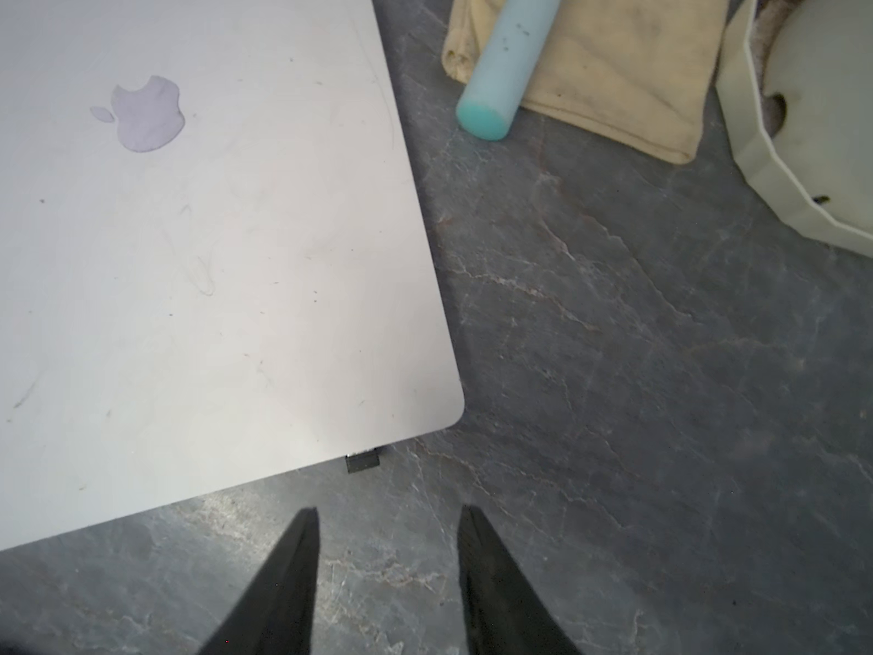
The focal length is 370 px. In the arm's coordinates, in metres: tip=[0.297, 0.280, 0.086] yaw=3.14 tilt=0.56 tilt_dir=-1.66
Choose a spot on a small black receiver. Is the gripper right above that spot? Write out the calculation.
Small black receiver: pixel (364, 461)
Where the gripper would land: (379, 458)
Error right in the image ≈ -0.006 m
Error up in the image ≈ -0.001 m
Image right, in the arm's axes = (cos(yaw), sin(yaw)) = (cos(3.14), sin(3.14)) = (-1.000, 0.002)
Image up, in the arm's axes = (-sin(yaw), cos(yaw)) = (-0.002, -1.000)
Move = error right × image right + error up × image up = -0.006 × (-1.000, 0.002) + (-0.001) × (-0.002, -1.000) = (0.006, 0.001) m
Goal = tip + move = (0.297, 0.280) + (0.006, 0.001) = (0.303, 0.281) m
Distance to move = √(0.006² + 0.001²) = 0.006 m
Lined up (within 0.02 m)? 0.006 < 0.02, so yes
